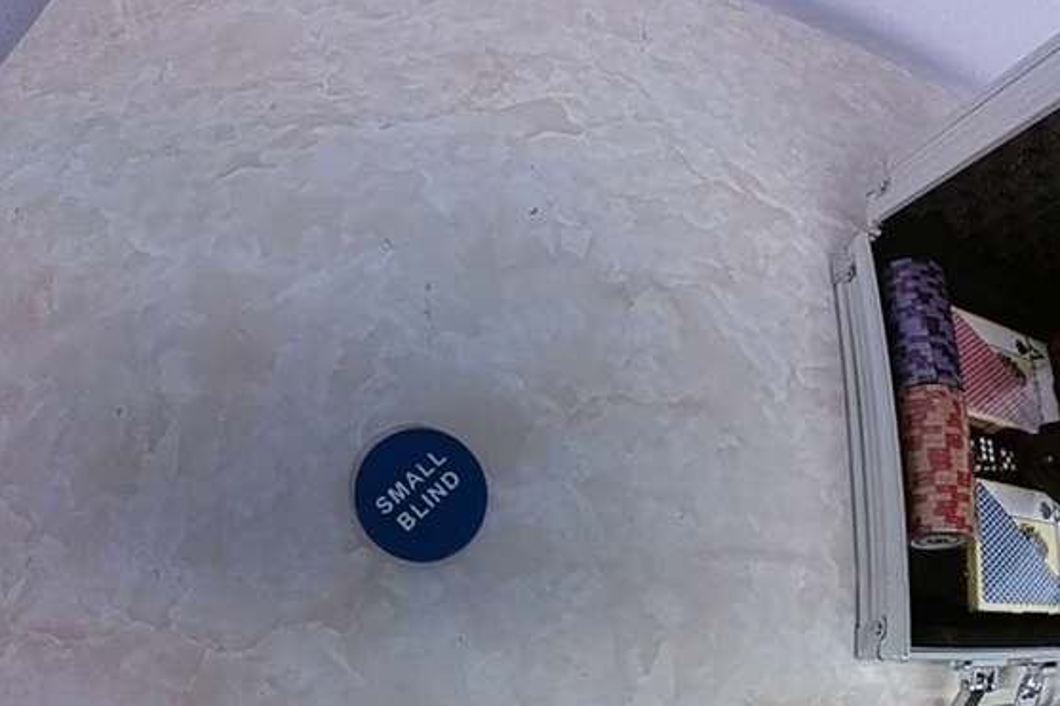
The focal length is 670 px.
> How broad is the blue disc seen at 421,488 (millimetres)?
48 millimetres.
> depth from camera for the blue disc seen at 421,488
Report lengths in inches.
9.4 inches.
